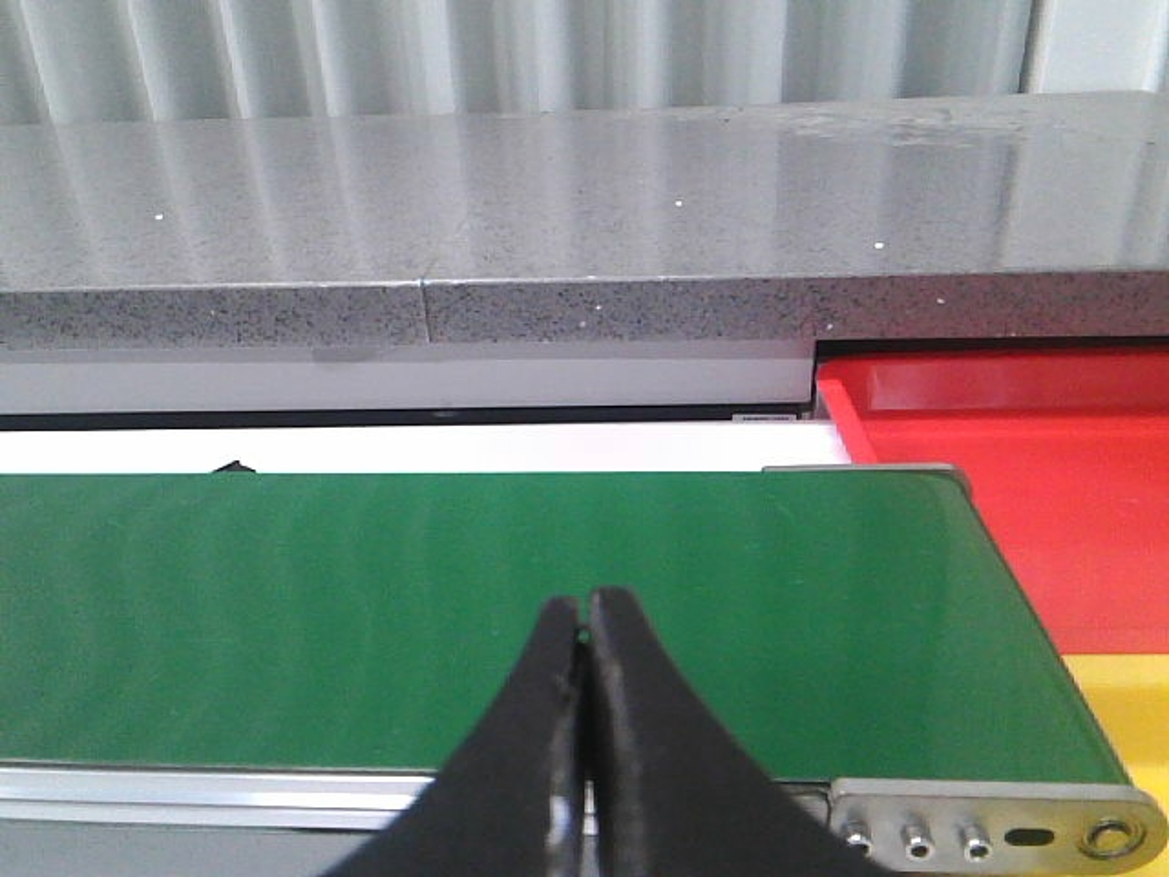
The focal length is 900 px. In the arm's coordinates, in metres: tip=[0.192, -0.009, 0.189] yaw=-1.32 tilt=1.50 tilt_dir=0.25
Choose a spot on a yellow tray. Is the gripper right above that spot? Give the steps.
Yellow tray: pixel (1129, 704)
Going straight down, the gripper lands: below the image
Gap right in the image ~ 0.175 m
Gap up in the image ~ 0.145 m
Image right, in the arm's axes = (cos(yaw), sin(yaw)) = (cos(-1.32), sin(-1.32)) = (0.248, -0.969)
Image up, in the arm's axes = (-sin(yaw), cos(yaw)) = (0.969, 0.248)
Move = gap right * image right + gap up * image up = 0.175 * (0.248, -0.969) + 0.145 * (0.969, 0.248) = (0.184, -0.134) m
Goal = tip + move = (0.192, -0.009) + (0.184, -0.134) = (0.376, -0.143) m
Distance to move = sqrt(0.184**2 + (-0.134)**2) = 0.228 m
Lined up (within 0.02 m)? 0.228 >= 0.02, so no
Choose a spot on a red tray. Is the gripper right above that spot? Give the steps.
Red tray: pixel (1023, 457)
Going straight down, the gripper lands: below the image
Gap right in the image ~ 0.232 m
Gap up in the image ~ 0.348 m
Image right, in the arm's axes = (cos(yaw), sin(yaw)) = (cos(-1.32), sin(-1.32)) = (0.248, -0.969)
Image up, in the arm's axes = (-sin(yaw), cos(yaw)) = (0.969, 0.248)
Move = gap right * image right + gap up * image up = 0.232 * (0.248, -0.969) + 0.348 * (0.969, 0.248) = (0.395, -0.139) m
Goal = tip + move = (0.192, -0.009) + (0.395, -0.139) = (0.587, -0.148) m
Distance to move = sqrt(0.395**2 + (-0.139)**2) = 0.419 m
Lined up (within 0.02 m)? 0.419 >= 0.02, so no
